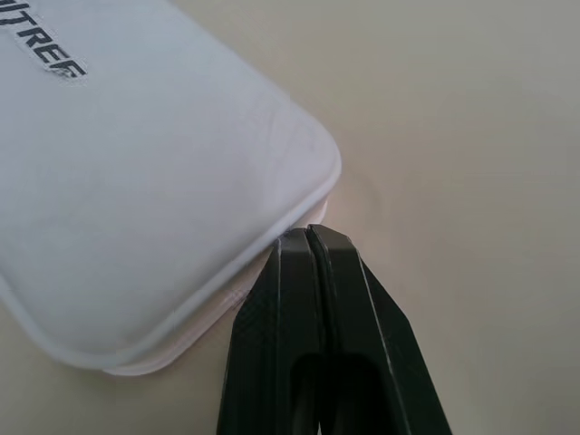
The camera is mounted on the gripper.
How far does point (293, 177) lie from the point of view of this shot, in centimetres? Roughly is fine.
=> Close to 10 cm.
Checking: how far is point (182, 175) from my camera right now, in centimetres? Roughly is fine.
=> Approximately 9 cm.
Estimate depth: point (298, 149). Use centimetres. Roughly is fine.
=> Maybe 10 cm.
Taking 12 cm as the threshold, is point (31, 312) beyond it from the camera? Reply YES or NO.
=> NO
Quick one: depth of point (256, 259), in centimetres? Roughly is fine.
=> About 8 cm.
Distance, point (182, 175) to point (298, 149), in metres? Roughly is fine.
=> My estimate is 0.03 m.
